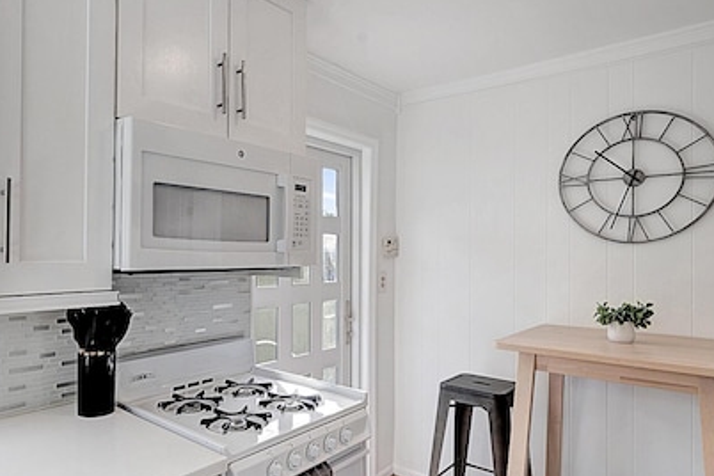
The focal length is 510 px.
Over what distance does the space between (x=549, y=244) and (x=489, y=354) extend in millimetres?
676

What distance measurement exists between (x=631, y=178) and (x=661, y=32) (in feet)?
2.11

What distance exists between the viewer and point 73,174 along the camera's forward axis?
49.8 inches

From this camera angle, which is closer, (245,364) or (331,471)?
(331,471)

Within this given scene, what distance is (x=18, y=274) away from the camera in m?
1.15

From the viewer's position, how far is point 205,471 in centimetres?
116

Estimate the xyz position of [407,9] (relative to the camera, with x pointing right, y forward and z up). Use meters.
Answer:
(0.19, 2.17, 0.92)

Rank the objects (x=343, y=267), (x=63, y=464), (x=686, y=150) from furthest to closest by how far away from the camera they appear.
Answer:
1. (x=343, y=267)
2. (x=686, y=150)
3. (x=63, y=464)

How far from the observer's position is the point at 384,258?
3166 mm

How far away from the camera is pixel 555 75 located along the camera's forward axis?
2.84 metres

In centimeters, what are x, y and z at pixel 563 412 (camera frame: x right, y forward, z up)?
(100, 273, -88)

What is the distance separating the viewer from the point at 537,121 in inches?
114

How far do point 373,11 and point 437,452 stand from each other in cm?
204

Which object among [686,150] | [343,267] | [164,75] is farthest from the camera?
[343,267]

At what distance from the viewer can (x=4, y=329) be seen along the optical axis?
1381 mm

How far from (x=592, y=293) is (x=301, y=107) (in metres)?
1.71

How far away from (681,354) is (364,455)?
1.23 metres

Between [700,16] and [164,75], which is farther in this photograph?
[700,16]

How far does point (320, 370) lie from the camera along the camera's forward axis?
9.46 ft

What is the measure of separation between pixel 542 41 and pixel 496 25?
327 millimetres

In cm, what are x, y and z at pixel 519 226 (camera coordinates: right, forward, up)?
(84, 291, 6)

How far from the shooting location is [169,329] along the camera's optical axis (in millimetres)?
1835
